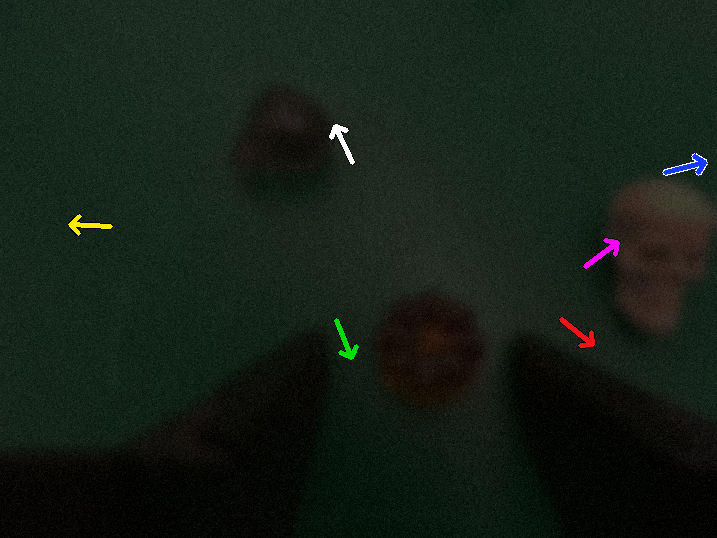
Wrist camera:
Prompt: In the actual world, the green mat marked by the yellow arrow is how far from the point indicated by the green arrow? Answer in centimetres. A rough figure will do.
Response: 8

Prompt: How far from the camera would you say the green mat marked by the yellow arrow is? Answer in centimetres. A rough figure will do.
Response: 12

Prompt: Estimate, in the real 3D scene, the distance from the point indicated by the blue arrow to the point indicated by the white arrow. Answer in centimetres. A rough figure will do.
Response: 9

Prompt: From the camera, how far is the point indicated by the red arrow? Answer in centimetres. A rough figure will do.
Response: 11

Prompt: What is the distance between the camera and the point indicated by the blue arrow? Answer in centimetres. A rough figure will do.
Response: 12

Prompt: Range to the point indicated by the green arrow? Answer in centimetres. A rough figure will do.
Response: 11

